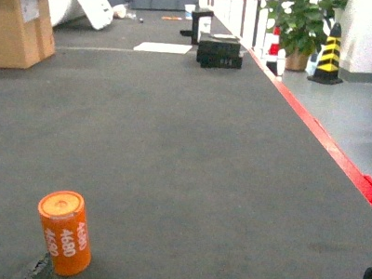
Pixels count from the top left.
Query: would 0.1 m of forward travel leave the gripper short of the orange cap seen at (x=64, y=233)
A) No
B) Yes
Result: B
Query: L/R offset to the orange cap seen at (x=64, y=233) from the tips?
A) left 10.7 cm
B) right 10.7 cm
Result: A
